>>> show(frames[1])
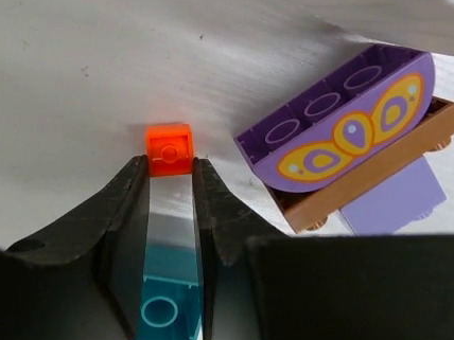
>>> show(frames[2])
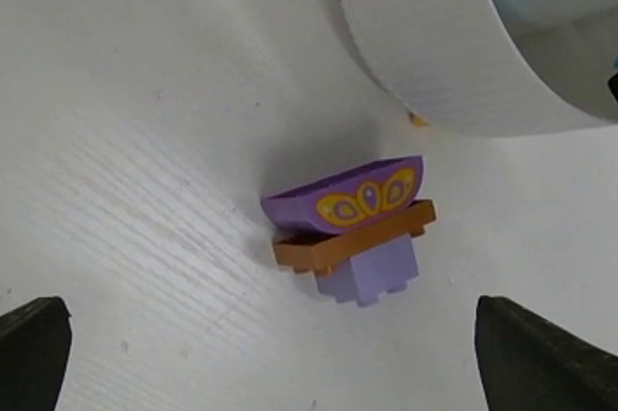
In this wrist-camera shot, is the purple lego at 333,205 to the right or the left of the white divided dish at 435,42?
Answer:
left
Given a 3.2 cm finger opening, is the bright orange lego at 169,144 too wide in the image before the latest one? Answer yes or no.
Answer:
no
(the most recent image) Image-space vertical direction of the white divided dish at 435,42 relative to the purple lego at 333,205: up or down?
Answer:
up
